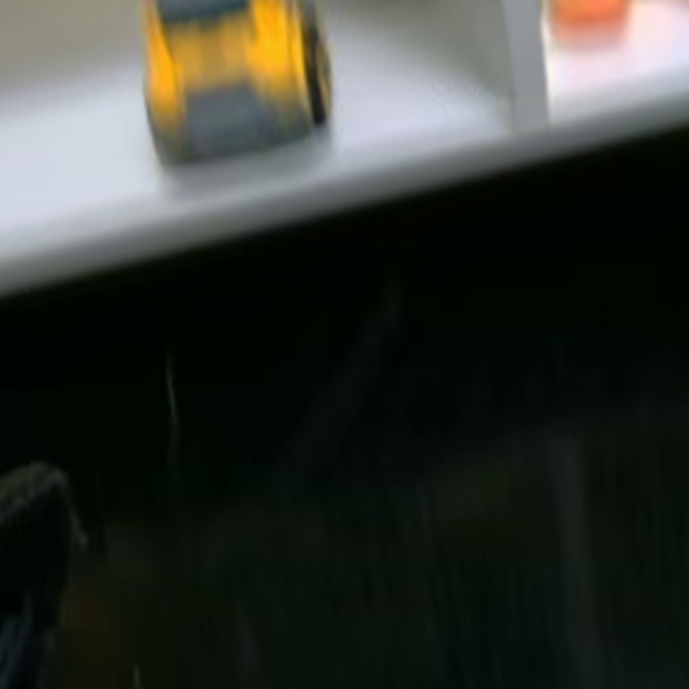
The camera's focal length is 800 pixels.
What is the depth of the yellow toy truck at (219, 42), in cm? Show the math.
Real size ~ 6.2 cm
Opposite edges: (149, 48), (320, 34)
Size in the image = sqrt((320 - 149)**2 + (48 - 34)**2) = 172 px
Depth = focal length * real size / size in the image = 800 * 6.2 / 172 = 28.8 cm
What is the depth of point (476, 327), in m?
0.34
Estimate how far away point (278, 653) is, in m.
0.24
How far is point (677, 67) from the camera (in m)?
0.29
